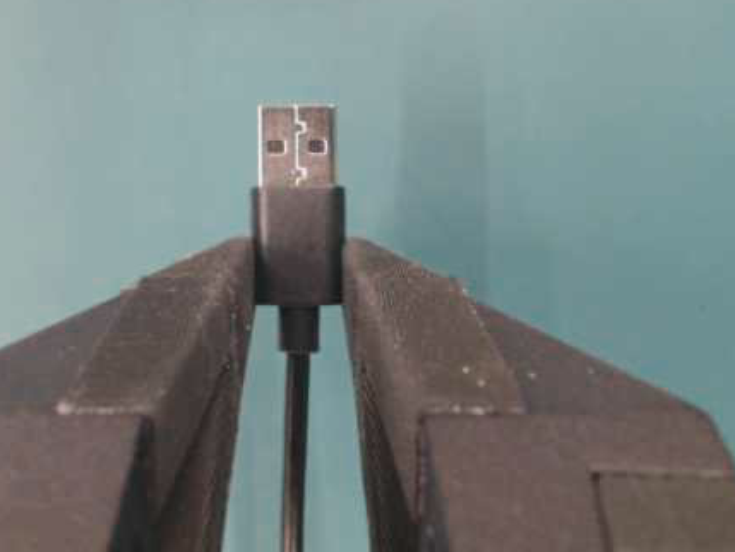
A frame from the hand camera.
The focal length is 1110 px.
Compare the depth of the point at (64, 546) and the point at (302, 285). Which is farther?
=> the point at (302, 285)
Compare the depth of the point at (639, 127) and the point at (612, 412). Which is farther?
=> the point at (639, 127)
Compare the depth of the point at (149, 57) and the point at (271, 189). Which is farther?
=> the point at (149, 57)
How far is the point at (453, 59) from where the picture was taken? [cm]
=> 20.8 centimeters
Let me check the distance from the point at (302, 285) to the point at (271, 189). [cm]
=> 1.5 centimeters
